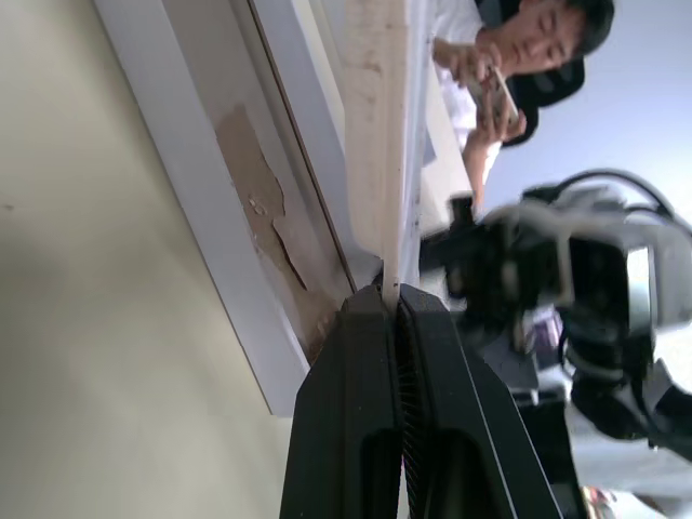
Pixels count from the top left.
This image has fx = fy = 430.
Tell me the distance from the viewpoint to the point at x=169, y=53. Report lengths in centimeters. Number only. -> 12.7
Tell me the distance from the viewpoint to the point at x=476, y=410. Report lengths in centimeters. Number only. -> 6.0
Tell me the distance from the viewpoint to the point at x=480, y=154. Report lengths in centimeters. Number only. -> 85.9
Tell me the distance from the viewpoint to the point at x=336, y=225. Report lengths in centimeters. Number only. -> 21.4
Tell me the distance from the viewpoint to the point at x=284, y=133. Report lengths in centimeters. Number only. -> 18.9
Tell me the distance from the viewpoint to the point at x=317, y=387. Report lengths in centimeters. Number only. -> 6.5
